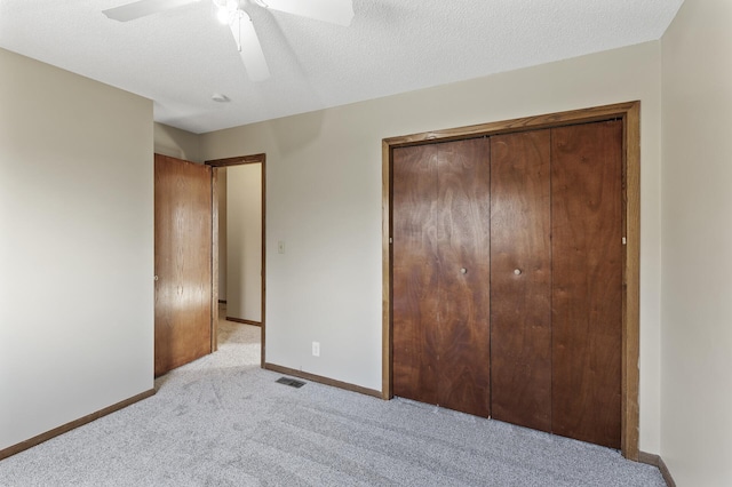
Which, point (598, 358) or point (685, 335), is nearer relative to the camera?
point (685, 335)

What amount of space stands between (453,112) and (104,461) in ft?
10.0

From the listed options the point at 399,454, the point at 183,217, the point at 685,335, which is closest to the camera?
the point at 685,335

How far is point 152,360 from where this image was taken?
2.92 meters

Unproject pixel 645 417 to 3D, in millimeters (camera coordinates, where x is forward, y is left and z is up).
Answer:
(2047, -1585, -989)

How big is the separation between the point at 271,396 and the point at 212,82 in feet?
7.85

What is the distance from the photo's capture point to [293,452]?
6.99 ft

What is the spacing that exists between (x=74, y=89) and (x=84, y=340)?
5.54 ft

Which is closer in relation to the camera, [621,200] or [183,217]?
[621,200]

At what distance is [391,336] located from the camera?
285 centimetres

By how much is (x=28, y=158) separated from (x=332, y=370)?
254cm

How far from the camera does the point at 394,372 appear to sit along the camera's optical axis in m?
2.85

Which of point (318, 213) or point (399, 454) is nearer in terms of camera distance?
point (399, 454)

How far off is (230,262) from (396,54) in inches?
163

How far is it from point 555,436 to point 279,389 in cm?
204

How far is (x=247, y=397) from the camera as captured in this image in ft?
9.30

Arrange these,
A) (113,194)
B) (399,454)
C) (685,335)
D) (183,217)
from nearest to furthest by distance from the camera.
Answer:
1. (685,335)
2. (399,454)
3. (113,194)
4. (183,217)

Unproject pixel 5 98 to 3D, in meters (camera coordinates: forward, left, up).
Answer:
(2.09, 2.08, 0.84)

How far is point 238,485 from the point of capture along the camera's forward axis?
6.05 feet

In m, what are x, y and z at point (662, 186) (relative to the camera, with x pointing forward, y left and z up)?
(1.98, -1.63, 0.31)

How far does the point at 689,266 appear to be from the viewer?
64.8 inches

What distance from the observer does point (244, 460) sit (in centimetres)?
205

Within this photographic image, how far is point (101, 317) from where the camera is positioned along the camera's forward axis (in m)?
2.57
